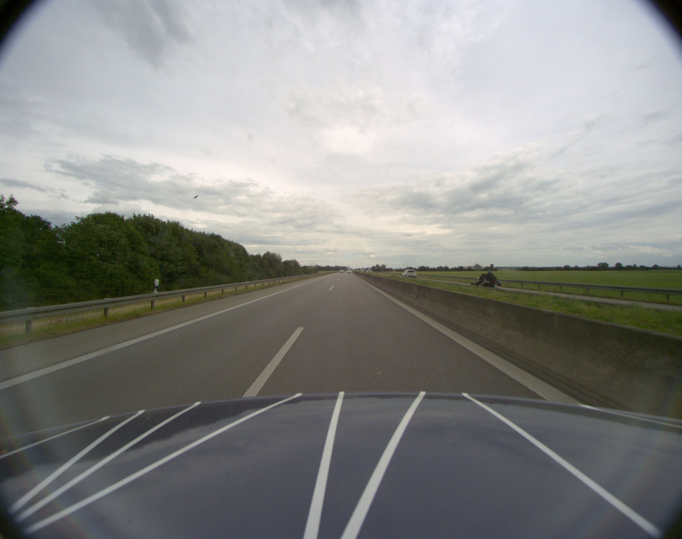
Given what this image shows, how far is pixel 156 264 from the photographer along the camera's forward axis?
3835 cm

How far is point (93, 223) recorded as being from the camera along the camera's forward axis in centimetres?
3153

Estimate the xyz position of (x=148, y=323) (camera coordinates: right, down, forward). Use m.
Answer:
(-6.68, 1.76, 8.26)

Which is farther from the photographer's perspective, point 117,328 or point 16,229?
point 16,229

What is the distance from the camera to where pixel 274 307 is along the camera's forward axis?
11.1 metres

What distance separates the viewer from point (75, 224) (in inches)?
1200

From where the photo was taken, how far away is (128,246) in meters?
35.4

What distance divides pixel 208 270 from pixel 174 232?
9.86m

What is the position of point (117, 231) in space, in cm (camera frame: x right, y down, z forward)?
(-3301, -601, 3518)

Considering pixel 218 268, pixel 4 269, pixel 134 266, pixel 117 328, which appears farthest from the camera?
pixel 218 268

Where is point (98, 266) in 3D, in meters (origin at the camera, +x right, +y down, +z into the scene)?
(-31.27, -0.75, 30.68)

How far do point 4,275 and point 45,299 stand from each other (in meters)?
3.52

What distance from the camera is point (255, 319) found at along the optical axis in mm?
8398

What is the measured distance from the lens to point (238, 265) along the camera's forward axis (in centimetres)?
5970

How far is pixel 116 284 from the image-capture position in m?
31.0

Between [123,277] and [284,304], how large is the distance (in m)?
33.1

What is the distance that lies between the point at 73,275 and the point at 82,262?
204 centimetres

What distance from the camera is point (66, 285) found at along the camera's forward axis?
84.4ft

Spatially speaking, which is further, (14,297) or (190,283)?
(190,283)

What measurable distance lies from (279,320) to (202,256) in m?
60.2

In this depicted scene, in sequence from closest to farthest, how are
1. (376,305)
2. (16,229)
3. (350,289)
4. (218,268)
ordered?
(376,305), (350,289), (16,229), (218,268)

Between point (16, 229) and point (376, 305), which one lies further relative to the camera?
point (16, 229)

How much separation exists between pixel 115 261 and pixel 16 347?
3581 cm
